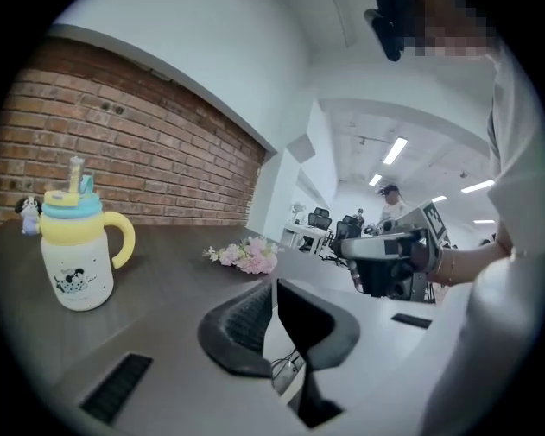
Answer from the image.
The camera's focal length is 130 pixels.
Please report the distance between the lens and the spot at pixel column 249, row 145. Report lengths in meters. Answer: 0.935m.
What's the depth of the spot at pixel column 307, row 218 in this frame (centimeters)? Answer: 279.9cm.
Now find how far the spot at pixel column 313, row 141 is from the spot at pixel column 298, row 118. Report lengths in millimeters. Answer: 249mm.
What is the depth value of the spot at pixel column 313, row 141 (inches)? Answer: 43.0in.
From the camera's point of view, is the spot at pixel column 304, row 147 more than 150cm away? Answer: No.
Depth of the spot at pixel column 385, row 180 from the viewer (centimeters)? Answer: 367.5cm.
